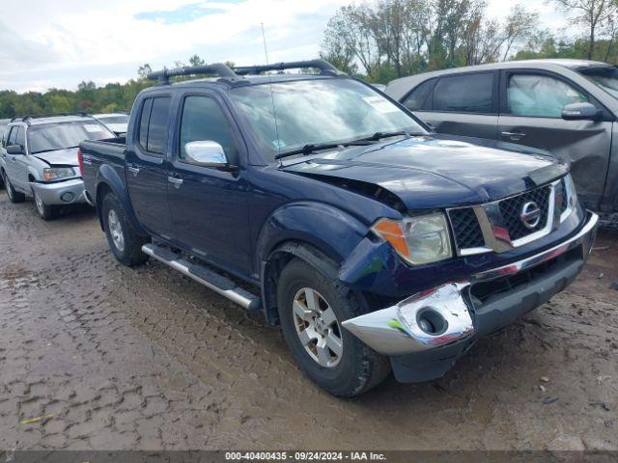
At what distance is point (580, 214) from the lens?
3.37 metres

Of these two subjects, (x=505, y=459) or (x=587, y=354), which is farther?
(x=587, y=354)

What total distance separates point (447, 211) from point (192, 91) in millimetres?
2535

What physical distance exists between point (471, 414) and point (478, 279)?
789mm

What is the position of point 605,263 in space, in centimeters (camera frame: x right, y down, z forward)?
(272, 30, 480)

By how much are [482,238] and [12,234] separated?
811 cm

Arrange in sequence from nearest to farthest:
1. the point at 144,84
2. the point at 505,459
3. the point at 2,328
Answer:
the point at 505,459 → the point at 2,328 → the point at 144,84

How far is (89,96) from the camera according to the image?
6444 cm

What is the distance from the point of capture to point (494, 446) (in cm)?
261

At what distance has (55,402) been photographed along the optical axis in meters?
3.37

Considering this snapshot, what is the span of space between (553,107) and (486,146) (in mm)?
2459

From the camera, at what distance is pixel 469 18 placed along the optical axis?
125 feet

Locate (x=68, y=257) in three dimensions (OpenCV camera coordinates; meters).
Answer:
(-3.13, 0.33, 6.81)

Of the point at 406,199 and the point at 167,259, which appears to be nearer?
the point at 406,199

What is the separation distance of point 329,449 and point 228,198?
5.88 ft

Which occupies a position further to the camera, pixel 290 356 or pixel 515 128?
pixel 515 128

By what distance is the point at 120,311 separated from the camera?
4781 mm

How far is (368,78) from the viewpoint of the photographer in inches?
1645

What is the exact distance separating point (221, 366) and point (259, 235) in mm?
965

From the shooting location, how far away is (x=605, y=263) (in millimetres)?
4797

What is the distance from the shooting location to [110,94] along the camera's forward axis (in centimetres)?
6203

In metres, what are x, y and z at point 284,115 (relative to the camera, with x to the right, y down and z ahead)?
(-0.18, -0.84, 3.78)

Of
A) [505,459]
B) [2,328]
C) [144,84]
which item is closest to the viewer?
[505,459]
